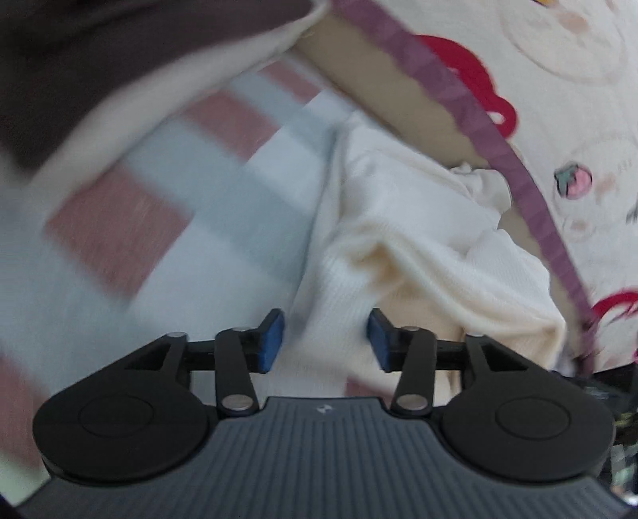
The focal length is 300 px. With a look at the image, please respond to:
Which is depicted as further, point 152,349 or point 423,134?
point 423,134

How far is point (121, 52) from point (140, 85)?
4.0 centimetres

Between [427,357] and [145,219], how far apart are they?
155mm

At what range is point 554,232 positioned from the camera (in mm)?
408

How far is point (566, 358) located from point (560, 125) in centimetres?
63.2

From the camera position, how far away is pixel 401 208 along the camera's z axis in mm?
234

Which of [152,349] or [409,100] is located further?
[409,100]

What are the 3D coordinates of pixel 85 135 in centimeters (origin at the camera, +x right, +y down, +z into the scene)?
(-10.9, -5.2, 9.7)

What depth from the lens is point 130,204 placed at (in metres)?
0.145

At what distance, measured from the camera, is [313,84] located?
334 mm

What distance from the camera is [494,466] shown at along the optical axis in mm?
38

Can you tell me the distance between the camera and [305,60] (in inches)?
14.05

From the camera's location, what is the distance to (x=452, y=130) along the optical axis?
36.9 cm

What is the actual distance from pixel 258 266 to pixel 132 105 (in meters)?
0.120

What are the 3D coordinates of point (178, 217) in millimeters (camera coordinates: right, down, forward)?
(-85, -18, 161)

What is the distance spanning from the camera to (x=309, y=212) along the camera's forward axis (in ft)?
0.745

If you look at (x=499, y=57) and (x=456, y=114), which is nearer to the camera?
(x=499, y=57)
